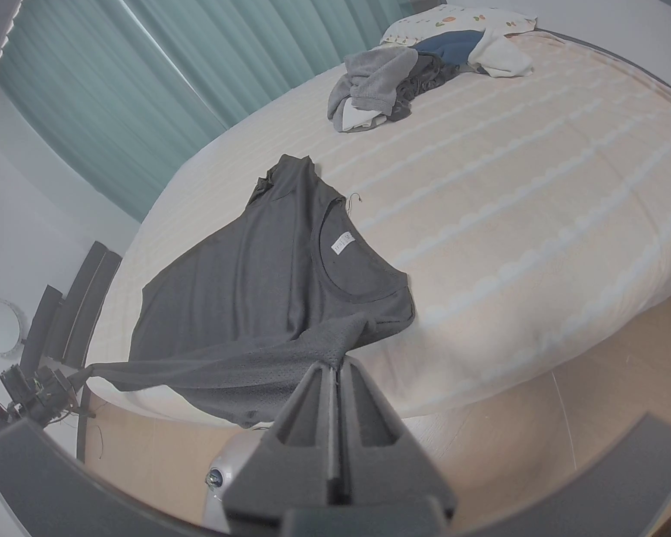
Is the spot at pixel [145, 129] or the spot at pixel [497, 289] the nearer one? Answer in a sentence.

When the spot at pixel [145, 129] and the spot at pixel [497, 289] are compared by distance to the camera, the closer is the spot at pixel [497, 289].

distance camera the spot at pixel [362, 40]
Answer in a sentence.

The spot at pixel [362, 40] appears at a camera distance of 1.02 meters.

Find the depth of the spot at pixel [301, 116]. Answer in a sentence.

From where the picture was taken, the spot at pixel [301, 116] is about 0.65 meters away.

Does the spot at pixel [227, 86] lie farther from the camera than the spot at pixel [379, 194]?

yes

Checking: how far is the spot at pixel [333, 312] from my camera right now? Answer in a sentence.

The z-distance from the camera to the spot at pixel [333, 312] is 0.25 meters.

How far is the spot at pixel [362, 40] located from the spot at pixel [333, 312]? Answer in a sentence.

The straight-line distance between the spot at pixel [362, 40] and the spot at pixel [333, 312] is 1.73 meters.

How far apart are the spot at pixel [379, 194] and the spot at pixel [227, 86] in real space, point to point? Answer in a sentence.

Taking depth into account, the spot at pixel [379, 194] and the spot at pixel [227, 86] are 1.65 meters apart.

